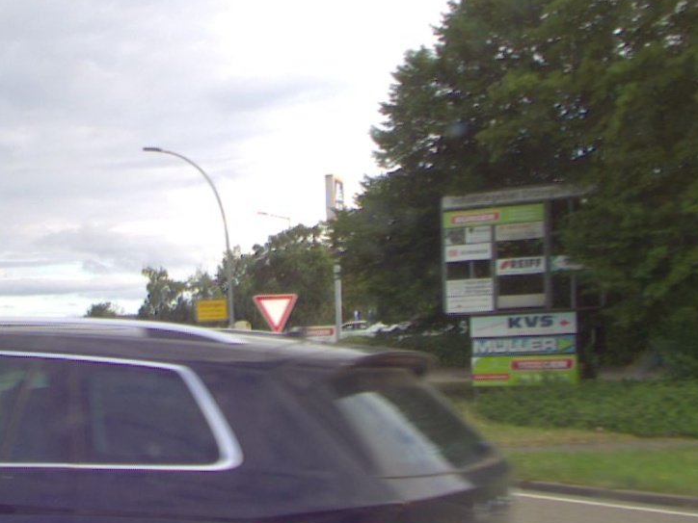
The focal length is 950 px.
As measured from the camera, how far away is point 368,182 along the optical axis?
1232 inches

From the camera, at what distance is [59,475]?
9.08ft

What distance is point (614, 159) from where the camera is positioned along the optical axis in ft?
72.2

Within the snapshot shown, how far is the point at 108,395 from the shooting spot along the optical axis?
276cm

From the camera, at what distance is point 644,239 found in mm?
22033

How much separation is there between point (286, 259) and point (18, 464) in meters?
51.4

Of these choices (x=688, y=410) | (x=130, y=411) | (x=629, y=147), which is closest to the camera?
(x=130, y=411)

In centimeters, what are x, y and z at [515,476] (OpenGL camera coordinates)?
(48, -63, -299)

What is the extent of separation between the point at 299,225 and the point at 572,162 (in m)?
33.1

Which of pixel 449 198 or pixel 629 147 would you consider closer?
pixel 629 147

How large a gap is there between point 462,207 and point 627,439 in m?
9.61

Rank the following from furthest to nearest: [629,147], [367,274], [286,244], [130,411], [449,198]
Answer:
[286,244]
[367,274]
[449,198]
[629,147]
[130,411]

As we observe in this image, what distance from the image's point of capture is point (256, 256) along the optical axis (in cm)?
5480

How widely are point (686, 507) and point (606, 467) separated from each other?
226 centimetres

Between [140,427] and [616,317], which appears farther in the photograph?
[616,317]

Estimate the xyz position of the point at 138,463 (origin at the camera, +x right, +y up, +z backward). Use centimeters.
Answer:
(-59, -55, -260)

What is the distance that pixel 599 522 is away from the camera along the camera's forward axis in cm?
964

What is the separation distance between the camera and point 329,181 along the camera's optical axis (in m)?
52.6

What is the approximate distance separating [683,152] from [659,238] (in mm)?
1742

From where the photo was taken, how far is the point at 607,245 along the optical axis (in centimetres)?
2269

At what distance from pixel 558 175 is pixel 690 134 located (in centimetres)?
574

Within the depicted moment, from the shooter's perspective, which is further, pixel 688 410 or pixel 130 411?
pixel 688 410

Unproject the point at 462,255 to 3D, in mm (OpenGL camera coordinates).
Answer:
(2803, 85, -26432)
